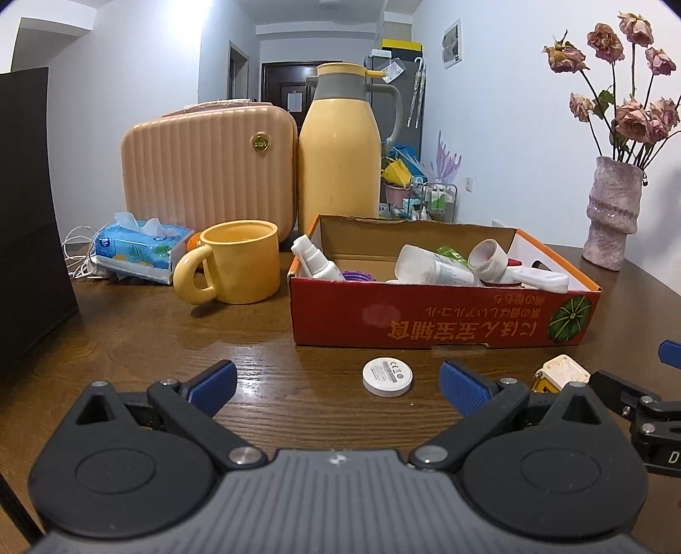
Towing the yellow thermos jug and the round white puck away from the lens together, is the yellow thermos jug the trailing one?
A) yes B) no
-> B)
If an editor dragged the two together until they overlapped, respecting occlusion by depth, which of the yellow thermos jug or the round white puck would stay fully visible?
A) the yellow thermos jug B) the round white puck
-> B)
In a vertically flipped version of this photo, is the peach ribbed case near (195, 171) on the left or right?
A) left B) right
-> A)
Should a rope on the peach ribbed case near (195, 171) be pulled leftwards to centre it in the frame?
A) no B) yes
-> A)
